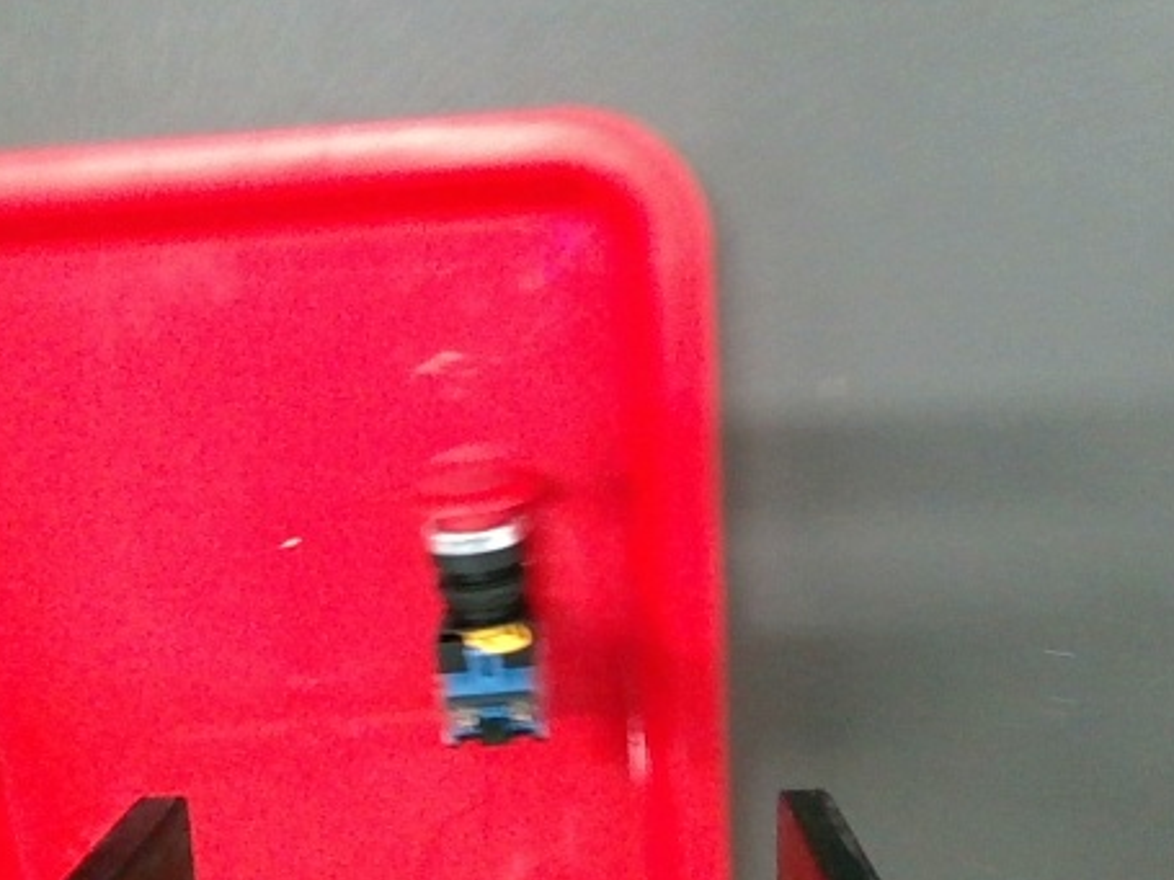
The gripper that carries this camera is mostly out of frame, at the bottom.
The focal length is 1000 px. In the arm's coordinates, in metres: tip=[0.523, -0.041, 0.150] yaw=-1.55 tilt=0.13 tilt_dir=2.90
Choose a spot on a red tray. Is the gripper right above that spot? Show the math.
Red tray: at (122, 406)
Where the gripper would land: (532, 596)
Gap right in the image: about -0.125 m
Gap up in the image: about 0.056 m
Image right, in the arm's axes = (cos(yaw), sin(yaw)) = (cos(-1.55), sin(-1.55)) = (0.021, -1.000)
Image up, in the arm's axes = (-sin(yaw), cos(yaw)) = (1.000, 0.021)
Move = gap right * image right + gap up * image up = -0.125 * (0.021, -1.000) + 0.056 * (1.000, 0.021) = (0.053, 0.126) m
Target = tip + move = (0.523, -0.041) + (0.053, 0.126) = (0.576, 0.085) m
Length of the move = sqrt(0.053^2 + 0.126^2) = 0.137 m
Lined up (within 0.02 m)? 0.137 >= 0.02, so no
